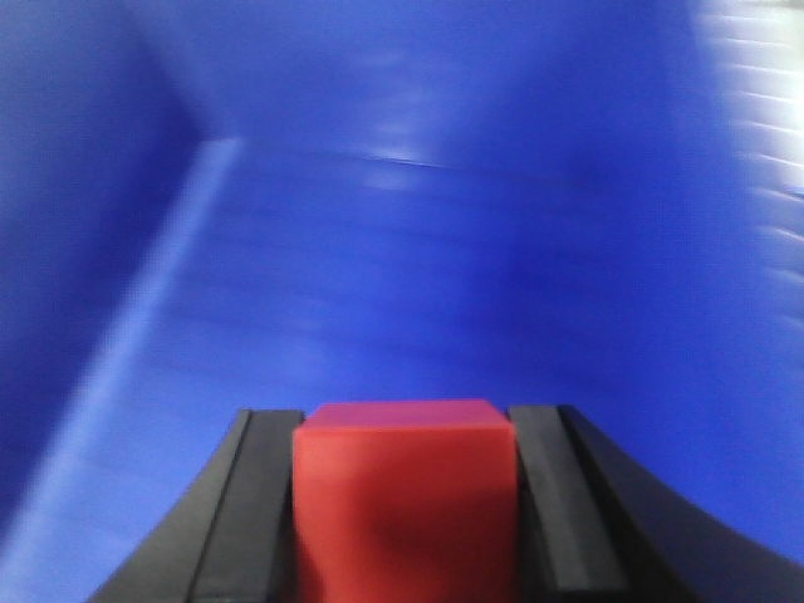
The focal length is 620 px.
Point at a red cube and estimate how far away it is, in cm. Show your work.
Position in the image: (406, 484)
Edge pixels: (294, 501), (515, 501)
Size in pixels = 515 - 294 = 221 px
Physical size: about 3.4 cm
Distance from the camera = focal length * physical size / size in pixels = 620 * 3.4 / 221 = 9.5 cm
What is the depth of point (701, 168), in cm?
26.9
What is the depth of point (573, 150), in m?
0.415
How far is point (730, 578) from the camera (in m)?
0.064
